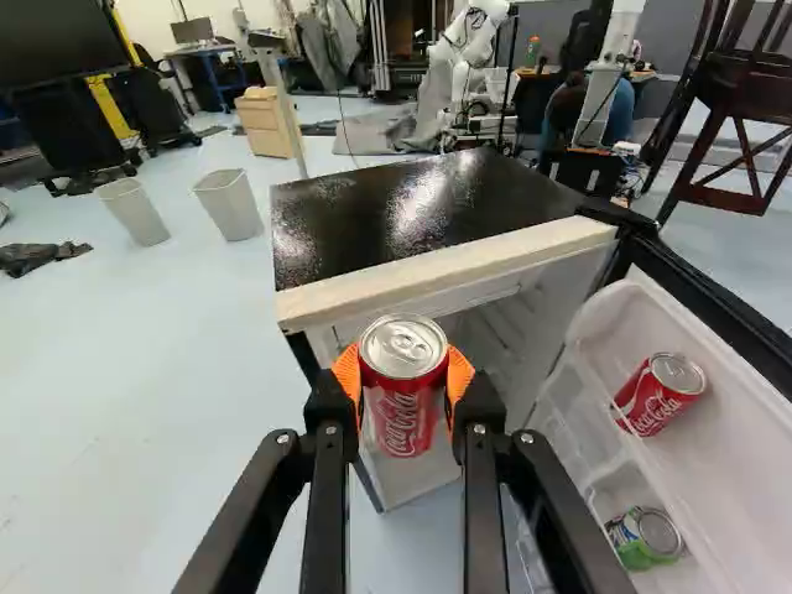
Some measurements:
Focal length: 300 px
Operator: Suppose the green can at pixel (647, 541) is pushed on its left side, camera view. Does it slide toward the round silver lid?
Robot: no
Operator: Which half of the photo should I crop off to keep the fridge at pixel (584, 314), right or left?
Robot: left
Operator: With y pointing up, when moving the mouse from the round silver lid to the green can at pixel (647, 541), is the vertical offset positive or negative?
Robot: negative
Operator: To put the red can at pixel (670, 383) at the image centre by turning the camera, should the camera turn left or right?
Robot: right
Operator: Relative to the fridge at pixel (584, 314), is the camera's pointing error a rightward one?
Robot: no
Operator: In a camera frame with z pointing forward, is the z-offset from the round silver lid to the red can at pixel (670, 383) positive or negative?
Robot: positive
